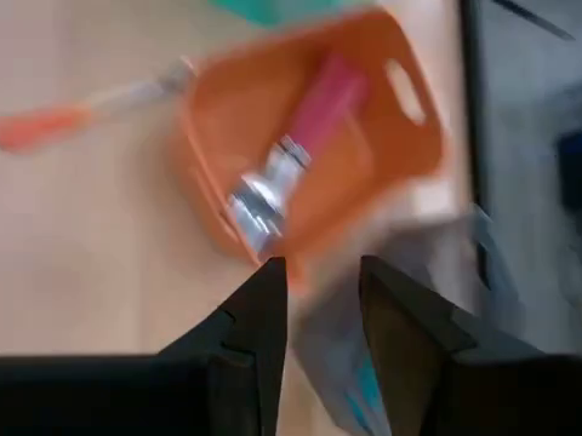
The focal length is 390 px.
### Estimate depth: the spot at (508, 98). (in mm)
2261

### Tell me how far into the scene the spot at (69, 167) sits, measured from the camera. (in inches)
9.5

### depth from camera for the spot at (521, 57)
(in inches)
94.4

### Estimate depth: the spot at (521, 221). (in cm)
220.3

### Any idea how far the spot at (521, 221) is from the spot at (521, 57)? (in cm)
101.8

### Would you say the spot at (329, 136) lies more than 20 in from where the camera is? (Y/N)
N

